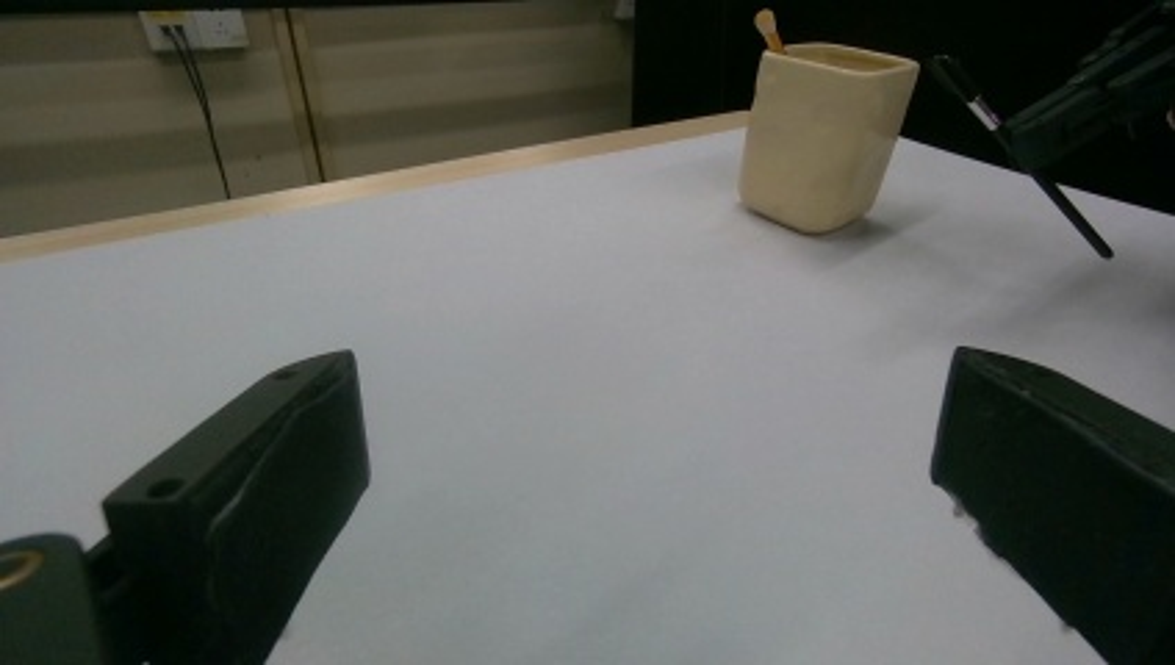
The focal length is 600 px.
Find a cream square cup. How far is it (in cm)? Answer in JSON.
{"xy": [835, 90], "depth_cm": 36.6}
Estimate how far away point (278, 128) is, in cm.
136.1
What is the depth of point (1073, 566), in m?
0.07
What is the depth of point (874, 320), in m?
0.34
